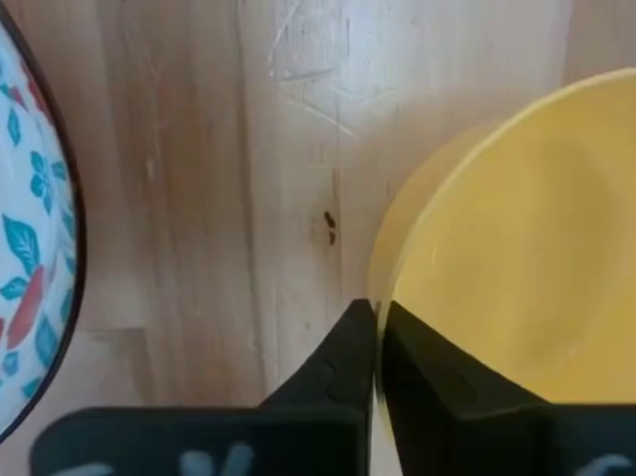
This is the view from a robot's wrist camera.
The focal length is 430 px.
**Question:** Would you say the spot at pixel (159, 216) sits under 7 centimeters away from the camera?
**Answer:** No.

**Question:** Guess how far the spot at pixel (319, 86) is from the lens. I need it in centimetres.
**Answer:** 12.1 centimeters.

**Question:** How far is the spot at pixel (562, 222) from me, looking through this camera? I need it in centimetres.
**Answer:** 14.1 centimeters.

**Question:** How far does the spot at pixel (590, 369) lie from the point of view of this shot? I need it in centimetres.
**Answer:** 14.5 centimeters.

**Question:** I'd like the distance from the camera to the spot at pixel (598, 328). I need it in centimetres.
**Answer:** 14.8 centimeters.

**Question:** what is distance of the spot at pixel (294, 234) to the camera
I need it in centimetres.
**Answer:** 13.2 centimeters.

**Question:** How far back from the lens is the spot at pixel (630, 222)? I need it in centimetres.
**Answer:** 13.7 centimeters.

